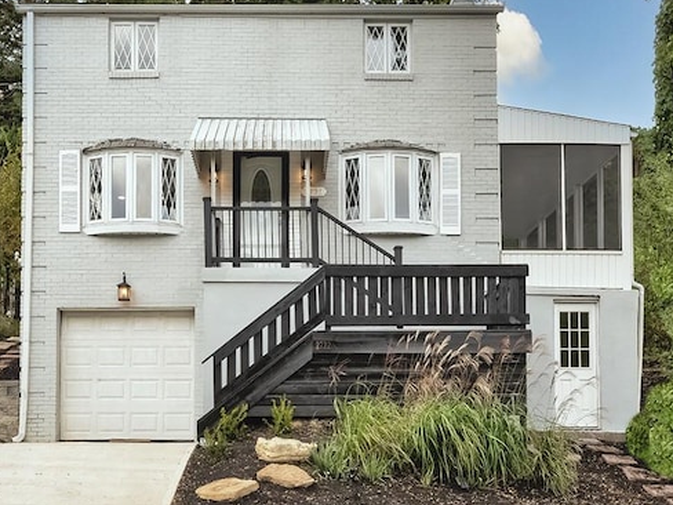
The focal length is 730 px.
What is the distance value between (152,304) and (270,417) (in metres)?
2.95

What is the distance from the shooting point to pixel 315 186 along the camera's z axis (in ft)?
35.5

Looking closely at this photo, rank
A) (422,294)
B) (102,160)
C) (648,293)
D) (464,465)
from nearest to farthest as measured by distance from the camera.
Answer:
(464,465)
(422,294)
(102,160)
(648,293)

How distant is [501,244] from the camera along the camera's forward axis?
1147cm

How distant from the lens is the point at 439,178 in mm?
10973

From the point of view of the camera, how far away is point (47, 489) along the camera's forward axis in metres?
6.86

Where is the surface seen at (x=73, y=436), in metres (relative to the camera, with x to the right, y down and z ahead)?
(-3.86, 2.71, 10.57)

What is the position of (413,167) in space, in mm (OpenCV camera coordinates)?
(1125, -1252, 10818)

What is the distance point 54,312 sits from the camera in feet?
34.5

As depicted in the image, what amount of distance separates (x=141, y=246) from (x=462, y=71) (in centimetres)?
548

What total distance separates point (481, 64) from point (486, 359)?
190 inches

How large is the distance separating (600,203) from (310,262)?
5.03 meters

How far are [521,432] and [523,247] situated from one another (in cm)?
501

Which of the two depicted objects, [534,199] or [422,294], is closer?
[422,294]

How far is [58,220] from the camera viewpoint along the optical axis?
34.6ft

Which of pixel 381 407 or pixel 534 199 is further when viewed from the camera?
pixel 534 199

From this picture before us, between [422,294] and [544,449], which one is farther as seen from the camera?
[422,294]

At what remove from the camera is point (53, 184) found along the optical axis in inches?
419

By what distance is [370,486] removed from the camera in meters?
6.80

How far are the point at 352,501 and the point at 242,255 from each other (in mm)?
4872

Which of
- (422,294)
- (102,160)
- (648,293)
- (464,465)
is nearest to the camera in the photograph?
(464,465)

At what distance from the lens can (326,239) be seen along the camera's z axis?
1061 cm

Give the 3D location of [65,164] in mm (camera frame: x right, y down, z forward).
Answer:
(-3998, -1293, 10563)
